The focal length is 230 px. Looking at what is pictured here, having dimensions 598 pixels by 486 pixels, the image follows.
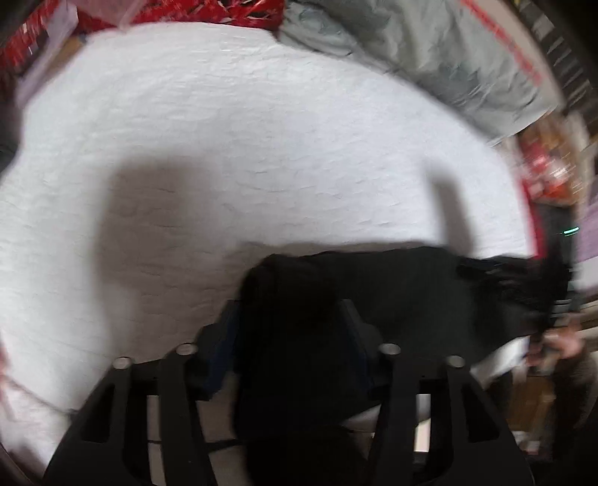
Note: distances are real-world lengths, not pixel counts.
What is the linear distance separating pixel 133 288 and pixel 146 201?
6.7 centimetres

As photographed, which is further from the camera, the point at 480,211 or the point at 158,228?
the point at 480,211

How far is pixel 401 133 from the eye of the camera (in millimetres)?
254

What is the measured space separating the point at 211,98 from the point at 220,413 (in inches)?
11.41

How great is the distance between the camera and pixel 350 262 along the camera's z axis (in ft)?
0.58

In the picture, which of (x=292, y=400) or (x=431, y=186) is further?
(x=431, y=186)

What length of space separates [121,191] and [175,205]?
0.177 feet

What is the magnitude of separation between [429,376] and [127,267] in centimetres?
19.0

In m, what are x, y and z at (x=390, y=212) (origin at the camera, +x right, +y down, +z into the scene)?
(0.101, -0.033, 0.213)

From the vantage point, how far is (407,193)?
0.741ft

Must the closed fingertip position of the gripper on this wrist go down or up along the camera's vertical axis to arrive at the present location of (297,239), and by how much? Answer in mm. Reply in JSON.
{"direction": "up", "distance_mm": 39}

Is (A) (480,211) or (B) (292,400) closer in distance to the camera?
(B) (292,400)

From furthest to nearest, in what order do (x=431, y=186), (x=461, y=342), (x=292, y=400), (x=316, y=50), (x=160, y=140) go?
(x=316, y=50)
(x=431, y=186)
(x=461, y=342)
(x=160, y=140)
(x=292, y=400)

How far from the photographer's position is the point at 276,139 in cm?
19.9

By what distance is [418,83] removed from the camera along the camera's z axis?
0.33 meters

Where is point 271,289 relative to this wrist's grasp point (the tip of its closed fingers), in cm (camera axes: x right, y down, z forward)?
(-1.2, -0.6, 2.0)

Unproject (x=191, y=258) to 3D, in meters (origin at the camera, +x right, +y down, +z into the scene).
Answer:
(-0.070, 0.009, 0.155)

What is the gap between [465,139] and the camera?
32.9cm

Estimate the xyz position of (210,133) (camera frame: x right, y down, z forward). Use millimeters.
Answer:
(-71, -102, 183)

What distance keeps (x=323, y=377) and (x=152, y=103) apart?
30.0 cm

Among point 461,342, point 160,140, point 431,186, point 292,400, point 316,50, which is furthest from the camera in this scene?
point 316,50

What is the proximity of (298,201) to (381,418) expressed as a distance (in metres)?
0.16

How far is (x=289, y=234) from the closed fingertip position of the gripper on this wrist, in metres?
0.07

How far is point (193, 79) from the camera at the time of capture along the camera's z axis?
0.646 ft

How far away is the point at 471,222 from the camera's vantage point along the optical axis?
0.852 ft

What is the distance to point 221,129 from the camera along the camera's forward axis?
187 millimetres

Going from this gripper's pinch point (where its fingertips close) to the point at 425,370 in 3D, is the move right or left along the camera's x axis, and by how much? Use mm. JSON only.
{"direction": "right", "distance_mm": 52}
